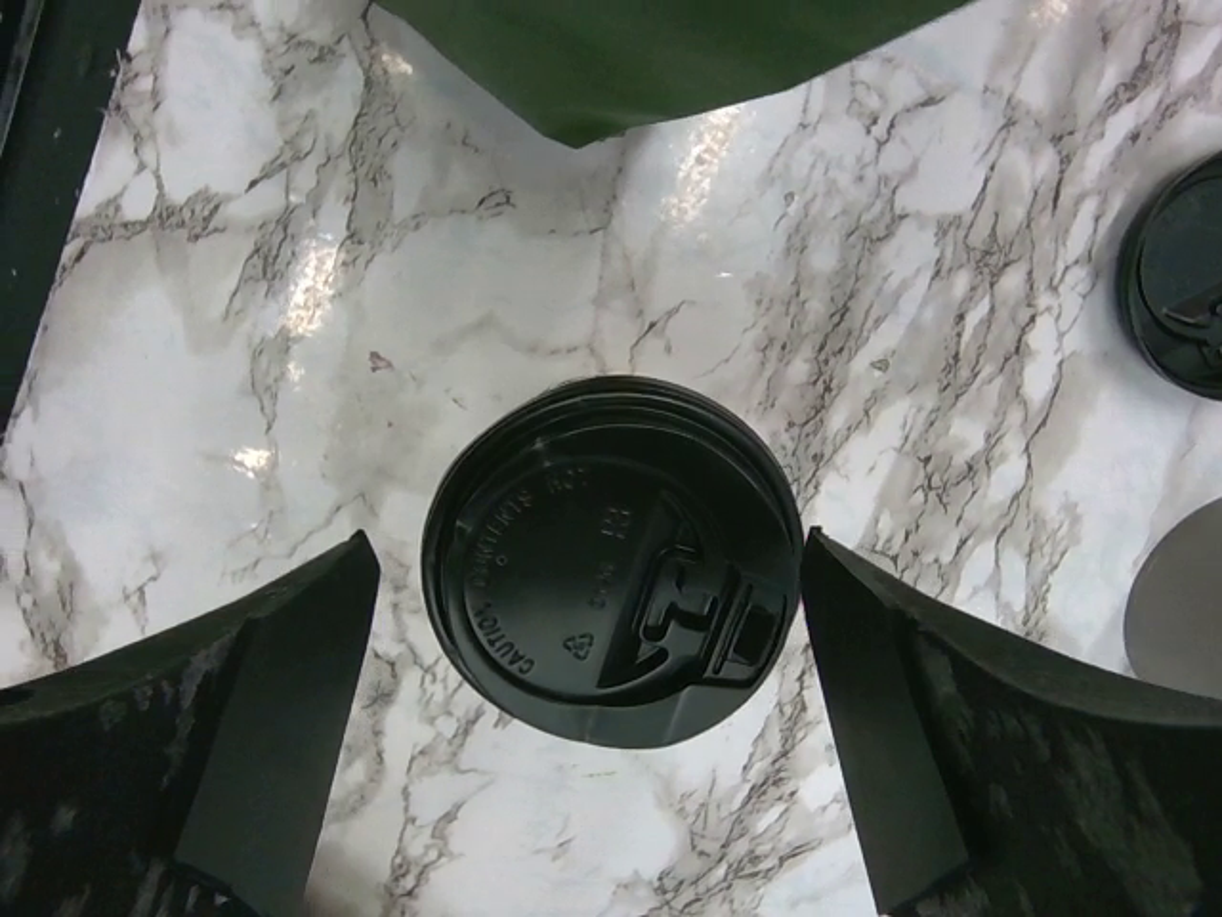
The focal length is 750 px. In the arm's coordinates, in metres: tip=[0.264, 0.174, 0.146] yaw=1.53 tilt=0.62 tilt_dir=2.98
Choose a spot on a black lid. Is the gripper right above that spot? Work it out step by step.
Black lid: at (613, 535)
Spot straight below the gripper: (582, 537)
Offset right in the picture ≈ 0.007 m
Offset up in the picture ≈ 0.000 m
Picture right, in the arm's axes = (cos(yaw), sin(yaw)) = (cos(1.53), sin(1.53)) = (0.041, 0.999)
Picture up, in the arm's axes = (-sin(yaw), cos(yaw)) = (-0.999, 0.041)
Move = offset right * picture right + offset up * picture up = 0.007 * (0.041, 0.999) + 0.000 * (-0.999, 0.041) = (0.000, 0.007) m
Goal = tip + move = (0.264, 0.174) + (0.000, 0.007) = (0.264, 0.181) m
Length of the move = sqrt(0.000^2 + 0.007^2) = 0.007 m
Lined up (within 0.02 m)? 0.007 < 0.02, so yes
